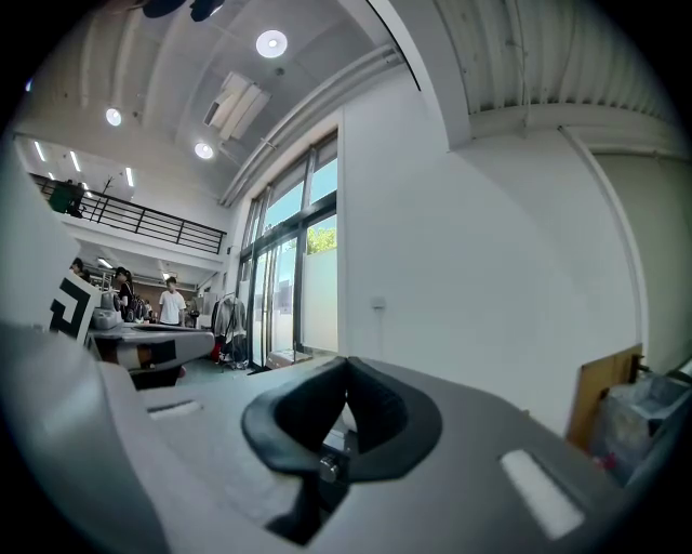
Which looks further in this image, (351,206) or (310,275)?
(310,275)

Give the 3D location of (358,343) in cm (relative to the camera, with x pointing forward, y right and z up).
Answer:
(124.1, 8.6, -54.3)

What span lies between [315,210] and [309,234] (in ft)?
1.210

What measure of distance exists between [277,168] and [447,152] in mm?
3846

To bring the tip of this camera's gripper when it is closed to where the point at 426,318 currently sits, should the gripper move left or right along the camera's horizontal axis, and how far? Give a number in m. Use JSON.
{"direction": "right", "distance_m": 0.526}

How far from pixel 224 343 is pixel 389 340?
10.774ft

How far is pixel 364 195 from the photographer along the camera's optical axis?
4.830ft

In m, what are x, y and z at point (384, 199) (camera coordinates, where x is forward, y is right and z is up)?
(1.337, 0.323, 0.670)

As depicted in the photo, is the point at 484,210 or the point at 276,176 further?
the point at 276,176

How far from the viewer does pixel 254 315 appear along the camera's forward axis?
2.998 m

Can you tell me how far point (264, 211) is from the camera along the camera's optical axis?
12.071 ft

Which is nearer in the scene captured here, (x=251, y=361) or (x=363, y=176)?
(x=363, y=176)

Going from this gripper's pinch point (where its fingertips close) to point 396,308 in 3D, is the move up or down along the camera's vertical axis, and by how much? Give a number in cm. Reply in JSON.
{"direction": "down", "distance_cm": 18.5}

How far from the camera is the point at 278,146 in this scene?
3088 millimetres

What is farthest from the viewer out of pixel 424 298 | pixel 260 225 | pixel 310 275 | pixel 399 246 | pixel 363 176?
pixel 260 225

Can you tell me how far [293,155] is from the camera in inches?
123.20

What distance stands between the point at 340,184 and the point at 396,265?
3.850ft

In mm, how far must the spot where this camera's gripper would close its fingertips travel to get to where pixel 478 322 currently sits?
1084

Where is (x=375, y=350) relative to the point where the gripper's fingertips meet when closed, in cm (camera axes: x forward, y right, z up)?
(104.6, 21.8, -50.8)

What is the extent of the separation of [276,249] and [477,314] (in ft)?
10.010

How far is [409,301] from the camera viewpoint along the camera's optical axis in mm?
1082

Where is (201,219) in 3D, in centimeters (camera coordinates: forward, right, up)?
(382.0, -445.5, 172.8)

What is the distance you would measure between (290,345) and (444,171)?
274.5 cm

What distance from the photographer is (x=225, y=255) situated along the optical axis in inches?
158.35

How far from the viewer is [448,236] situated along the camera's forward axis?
994mm

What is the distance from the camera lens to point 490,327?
75.8 cm

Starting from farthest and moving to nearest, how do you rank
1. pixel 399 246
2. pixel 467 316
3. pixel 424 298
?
pixel 399 246
pixel 424 298
pixel 467 316
